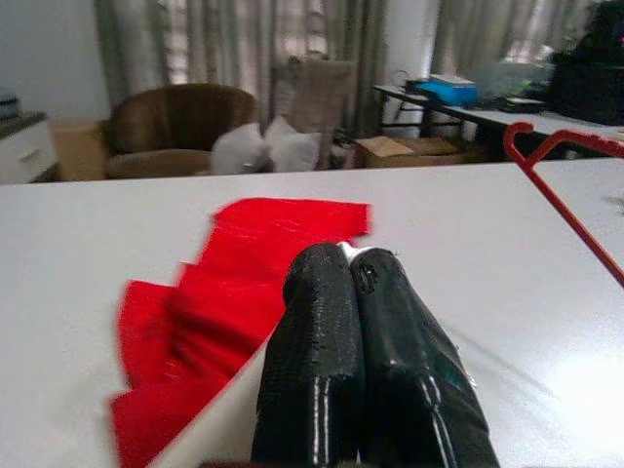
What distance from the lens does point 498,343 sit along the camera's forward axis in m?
0.309

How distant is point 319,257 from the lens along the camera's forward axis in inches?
3.27

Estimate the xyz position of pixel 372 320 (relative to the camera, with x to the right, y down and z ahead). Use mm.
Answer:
(9, 14, 67)

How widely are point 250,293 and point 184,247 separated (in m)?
0.196

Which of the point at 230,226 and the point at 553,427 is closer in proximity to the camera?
the point at 553,427

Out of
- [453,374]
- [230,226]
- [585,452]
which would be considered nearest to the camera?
[453,374]

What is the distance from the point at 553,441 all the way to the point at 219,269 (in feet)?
0.793

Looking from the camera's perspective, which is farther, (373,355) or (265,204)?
(265,204)

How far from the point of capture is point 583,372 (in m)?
0.284

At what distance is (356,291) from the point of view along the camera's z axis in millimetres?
76

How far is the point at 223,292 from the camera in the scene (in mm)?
264

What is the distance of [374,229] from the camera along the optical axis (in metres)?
0.496

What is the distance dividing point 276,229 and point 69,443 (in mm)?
272

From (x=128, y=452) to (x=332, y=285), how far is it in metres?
0.193

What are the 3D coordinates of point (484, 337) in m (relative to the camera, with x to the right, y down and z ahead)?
(0.134, 0.082, 0.315)

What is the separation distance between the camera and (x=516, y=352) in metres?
0.301

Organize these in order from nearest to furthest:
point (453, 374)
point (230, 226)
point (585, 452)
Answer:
point (453, 374), point (585, 452), point (230, 226)

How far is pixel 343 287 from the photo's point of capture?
0.073m

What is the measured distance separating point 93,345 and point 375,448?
11.66 inches

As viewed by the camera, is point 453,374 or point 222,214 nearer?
point 453,374

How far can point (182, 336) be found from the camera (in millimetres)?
252

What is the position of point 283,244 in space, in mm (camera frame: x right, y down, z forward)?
(-34, 9, 403)

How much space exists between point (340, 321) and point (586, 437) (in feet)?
0.847
